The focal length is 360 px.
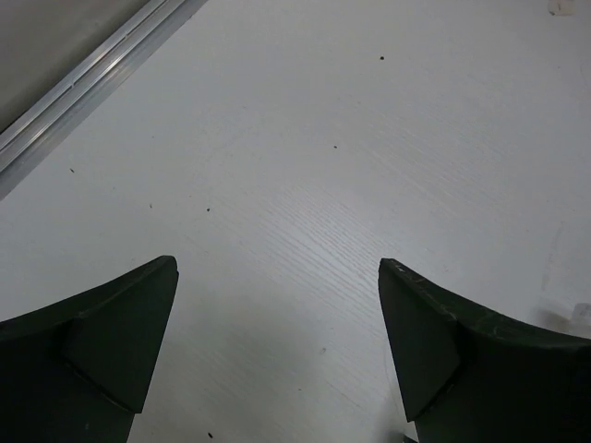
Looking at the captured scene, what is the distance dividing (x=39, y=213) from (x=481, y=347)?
298 mm

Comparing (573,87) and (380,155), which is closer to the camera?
(380,155)

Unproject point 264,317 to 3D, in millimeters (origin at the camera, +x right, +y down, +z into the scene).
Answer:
(-17, 67, 262)

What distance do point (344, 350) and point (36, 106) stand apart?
32.0 cm

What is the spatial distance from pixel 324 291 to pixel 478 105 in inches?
8.64

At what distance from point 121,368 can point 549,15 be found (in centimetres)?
47.0

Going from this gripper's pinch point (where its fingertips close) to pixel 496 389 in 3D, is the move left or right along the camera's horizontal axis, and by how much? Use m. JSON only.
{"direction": "right", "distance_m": 0.042}

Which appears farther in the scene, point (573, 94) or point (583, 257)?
point (573, 94)

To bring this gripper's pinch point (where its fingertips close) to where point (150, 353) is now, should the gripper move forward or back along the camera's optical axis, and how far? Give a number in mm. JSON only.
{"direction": "back", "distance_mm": 24}

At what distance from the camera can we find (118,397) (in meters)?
0.102

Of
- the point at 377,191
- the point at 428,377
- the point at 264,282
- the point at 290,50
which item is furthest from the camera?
the point at 290,50

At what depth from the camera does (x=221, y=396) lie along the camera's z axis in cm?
24.6

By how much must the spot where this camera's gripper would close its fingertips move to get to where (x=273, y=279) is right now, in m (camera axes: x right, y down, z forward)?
(-0.006, 0.023, 0.120)

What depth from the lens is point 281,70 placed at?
0.315 m

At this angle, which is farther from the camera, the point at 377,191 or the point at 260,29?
the point at 260,29

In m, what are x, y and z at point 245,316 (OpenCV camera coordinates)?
(-0.031, 0.065, 0.261)

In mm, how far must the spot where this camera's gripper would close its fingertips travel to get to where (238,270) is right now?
124

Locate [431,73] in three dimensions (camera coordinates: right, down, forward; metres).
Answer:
(0.130, -0.138, 0.328)

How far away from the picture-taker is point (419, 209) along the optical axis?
29.3cm

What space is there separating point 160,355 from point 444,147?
0.279 m

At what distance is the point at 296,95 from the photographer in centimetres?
31.0

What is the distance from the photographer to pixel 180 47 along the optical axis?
0.313 meters

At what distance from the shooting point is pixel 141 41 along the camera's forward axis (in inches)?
12.52

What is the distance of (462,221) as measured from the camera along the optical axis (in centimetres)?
29.4

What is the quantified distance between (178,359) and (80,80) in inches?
9.60

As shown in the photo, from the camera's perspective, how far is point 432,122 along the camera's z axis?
1.032 feet

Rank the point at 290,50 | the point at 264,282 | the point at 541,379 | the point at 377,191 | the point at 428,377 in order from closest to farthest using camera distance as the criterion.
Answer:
the point at 541,379 < the point at 428,377 < the point at 264,282 < the point at 377,191 < the point at 290,50
